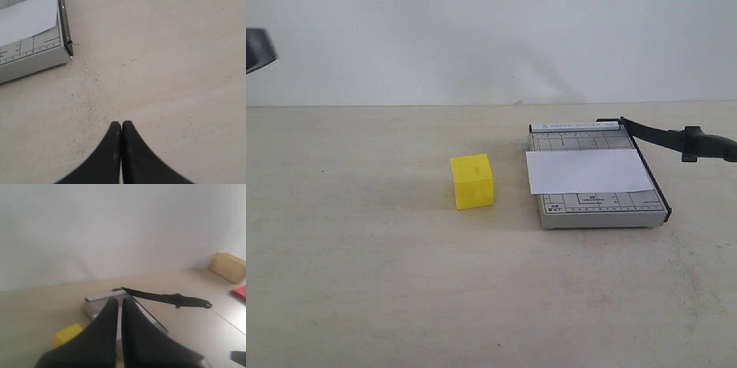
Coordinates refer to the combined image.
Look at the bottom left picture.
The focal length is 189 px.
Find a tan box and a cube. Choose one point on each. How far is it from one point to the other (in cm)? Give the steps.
Tan box: pixel (230, 266), depth ≈ 125.3 cm
Cube: pixel (67, 334), depth ≈ 45.5 cm
Offset in the image plane ≈ 85.3 cm
Depth offset = 125.3 - 45.5 = 79.8 cm
Straight-line distance = √(offset in the image plane² + depth offset²) = √(85.3² + 79.8²) = 116.8 cm
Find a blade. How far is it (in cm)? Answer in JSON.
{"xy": [161, 296], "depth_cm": 60.6}
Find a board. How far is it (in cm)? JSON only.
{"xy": [98, 298], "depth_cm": 63.2}
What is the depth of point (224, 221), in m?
1.11
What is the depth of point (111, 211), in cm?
67.4
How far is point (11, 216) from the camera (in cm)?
51.3
